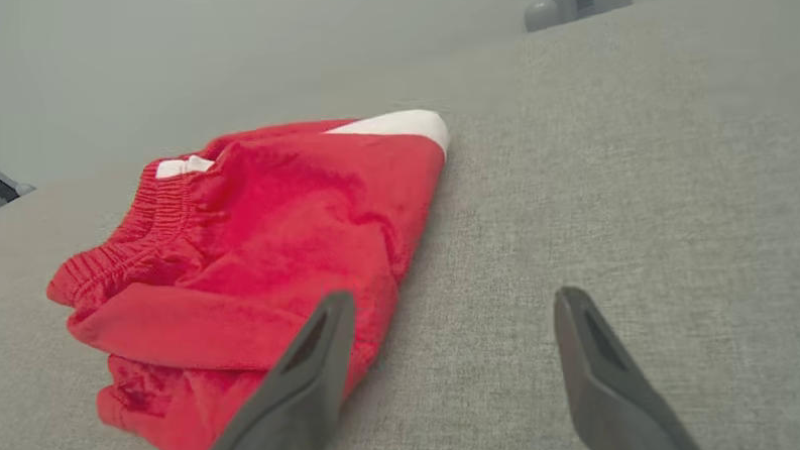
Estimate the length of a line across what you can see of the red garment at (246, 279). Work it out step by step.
Real size ≈ 14.8 cm
Edges: (106, 351), (435, 183)
Size in the image = √((435 − 106)² + (351 − 183)²) = 369 px
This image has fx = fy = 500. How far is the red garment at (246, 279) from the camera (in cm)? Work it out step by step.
Distance = focal length × real size / size in the image = 500 × 14.8 / 369 = 20.1 cm
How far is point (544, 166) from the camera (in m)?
0.215
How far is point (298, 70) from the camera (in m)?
0.636
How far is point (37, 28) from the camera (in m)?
0.619
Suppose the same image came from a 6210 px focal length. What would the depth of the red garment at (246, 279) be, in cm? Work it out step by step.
Distance = focal length × real size / size in the image = 6210 × 14.8 / 369 = 249.1 cm
